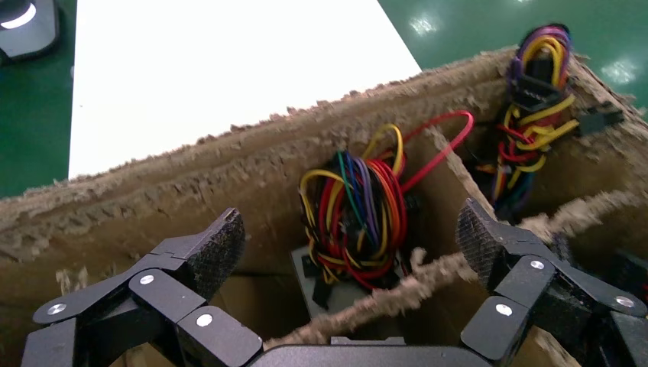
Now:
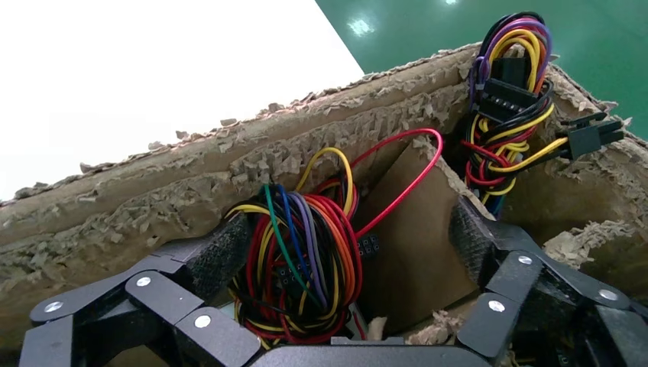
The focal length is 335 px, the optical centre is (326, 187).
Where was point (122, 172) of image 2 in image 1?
[256, 132]
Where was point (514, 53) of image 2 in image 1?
[543, 55]
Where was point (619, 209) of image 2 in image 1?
[630, 185]
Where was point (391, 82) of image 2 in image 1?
[441, 77]
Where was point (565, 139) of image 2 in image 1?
[577, 123]
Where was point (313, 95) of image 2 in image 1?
[382, 86]
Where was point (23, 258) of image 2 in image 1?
[194, 183]
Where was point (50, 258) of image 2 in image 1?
[207, 186]
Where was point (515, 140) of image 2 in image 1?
[540, 124]
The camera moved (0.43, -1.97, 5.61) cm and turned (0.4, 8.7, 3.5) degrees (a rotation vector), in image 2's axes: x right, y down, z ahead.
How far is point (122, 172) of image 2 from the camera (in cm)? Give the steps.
In image 1: (256, 132)
Lens distortion: small
With the camera's turn undone = (256, 132) rotated by (-0.4, -8.7, -3.5) degrees = (197, 138)
Disparity in x = 197 - 122 = 75 px
Pixels from centre = 197 - 326 = -129 px
Depth = (focal length * move right - pixels from centre * move ahead) / disparity = (335 * 0.43 - (-129) * 5.61) / 75 = (144.05 - (-723.69)) / 75 = 867.74 / 75 = 11.6 cm
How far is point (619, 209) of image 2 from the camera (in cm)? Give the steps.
In image 1: (630, 185)
Lens distortion: small
With the camera's turn undone = (630, 185) rotated by (-0.4, -8.7, -3.5) degrees = (547, 172)
Disparity in x = 547 - 619 = -72 px
Pixels from centre = 547 - 326 = 221 px
Depth = (focal length * move right - pixels from centre * move ahead) / disparity = (335 * 0.43 - 221 * 5.61) / (-72) = (144.05 - 1239.81) / (-72) = -1095.76 / (-72) = 15.2 cm
